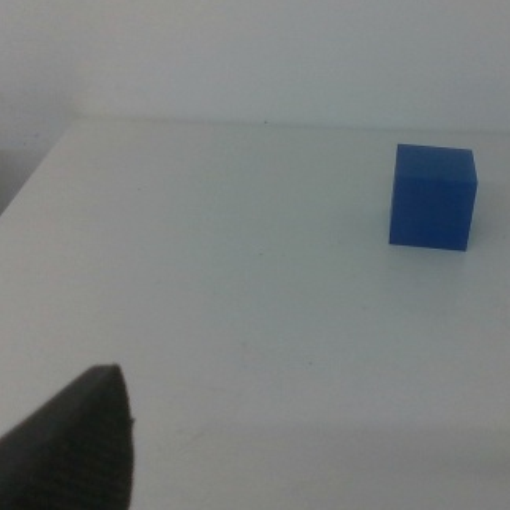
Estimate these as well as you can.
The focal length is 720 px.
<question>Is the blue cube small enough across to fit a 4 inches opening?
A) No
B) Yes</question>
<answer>B) Yes</answer>
